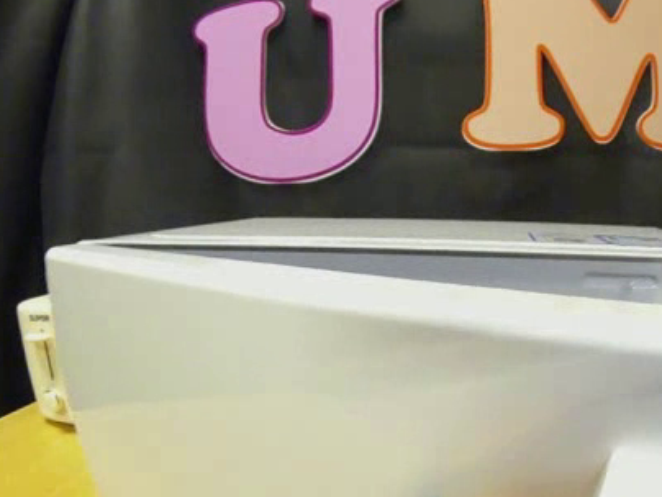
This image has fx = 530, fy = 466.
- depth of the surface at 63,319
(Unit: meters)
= 0.251
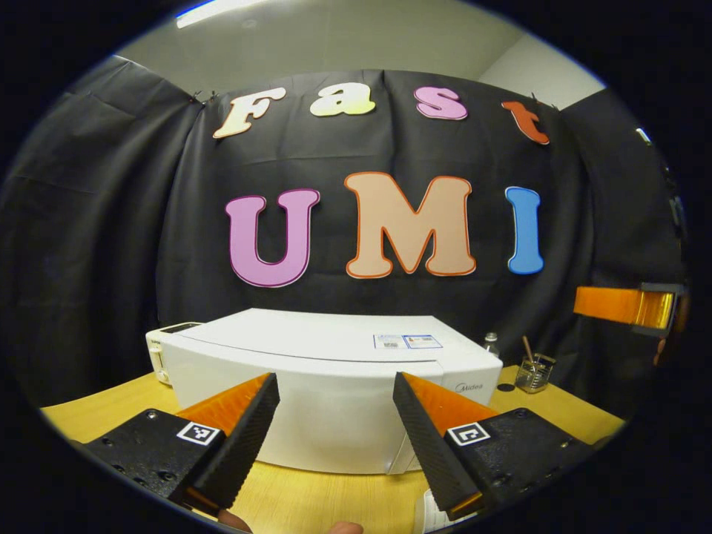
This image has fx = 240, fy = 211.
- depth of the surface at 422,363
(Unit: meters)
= 0.209
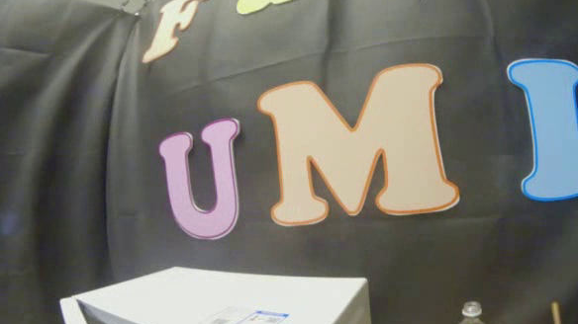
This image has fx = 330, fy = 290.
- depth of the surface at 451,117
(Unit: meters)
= 0.509
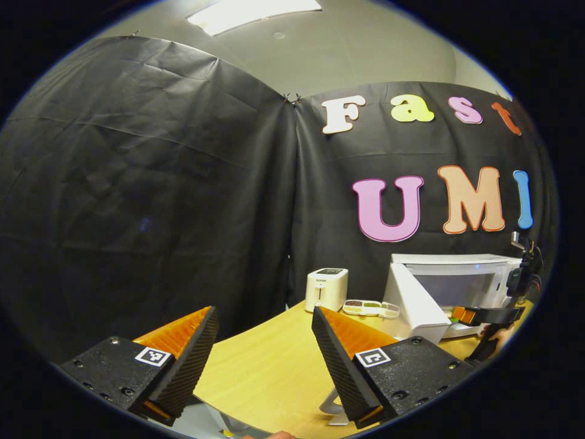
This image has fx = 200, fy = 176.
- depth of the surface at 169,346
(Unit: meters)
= 0.065
